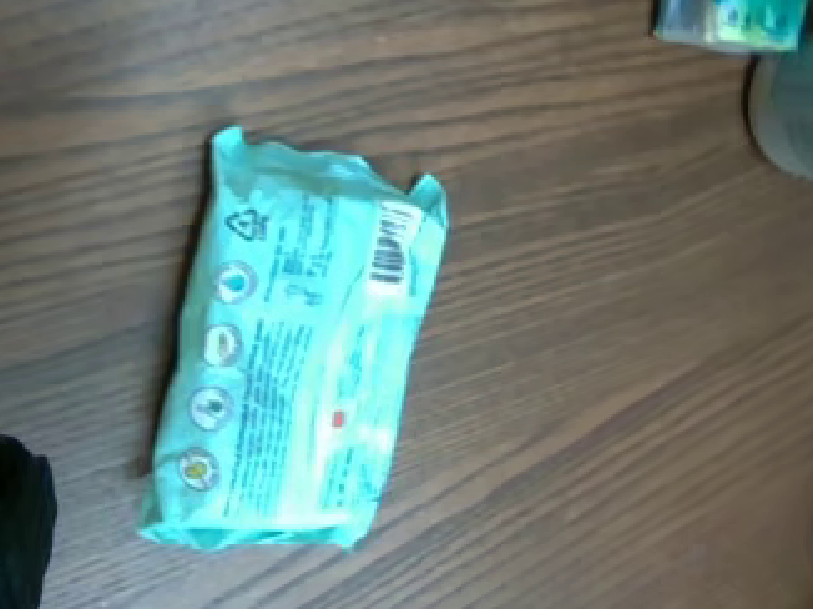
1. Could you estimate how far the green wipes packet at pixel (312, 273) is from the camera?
Roughly 24.3cm.
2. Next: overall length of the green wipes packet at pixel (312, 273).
Probably 12.3cm.
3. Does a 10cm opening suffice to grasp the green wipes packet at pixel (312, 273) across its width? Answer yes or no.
Yes
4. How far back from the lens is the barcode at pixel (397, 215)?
I'd say 25.6cm.
